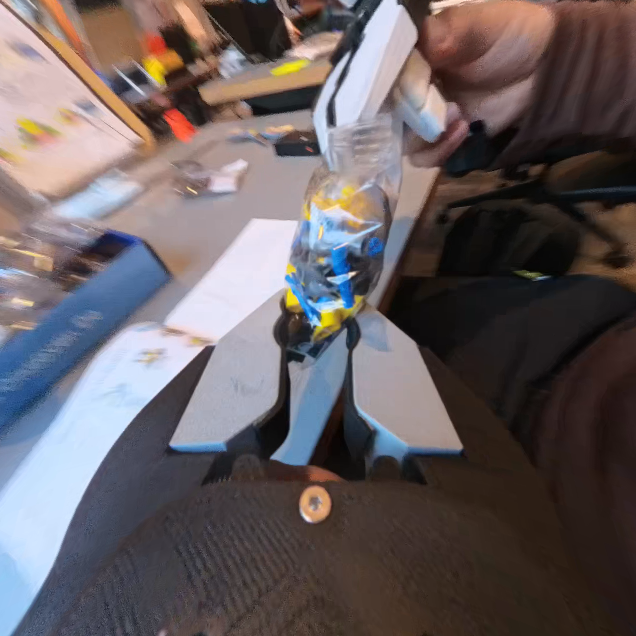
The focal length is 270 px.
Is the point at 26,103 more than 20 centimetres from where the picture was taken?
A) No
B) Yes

B)

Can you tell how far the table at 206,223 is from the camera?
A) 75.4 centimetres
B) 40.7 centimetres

B)

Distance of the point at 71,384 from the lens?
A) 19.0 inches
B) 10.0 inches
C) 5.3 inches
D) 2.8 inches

B)

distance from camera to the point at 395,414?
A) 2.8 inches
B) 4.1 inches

A)

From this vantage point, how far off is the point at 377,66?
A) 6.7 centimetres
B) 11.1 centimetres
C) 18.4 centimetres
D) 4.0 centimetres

B)

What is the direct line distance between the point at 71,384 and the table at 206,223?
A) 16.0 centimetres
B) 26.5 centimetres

B)

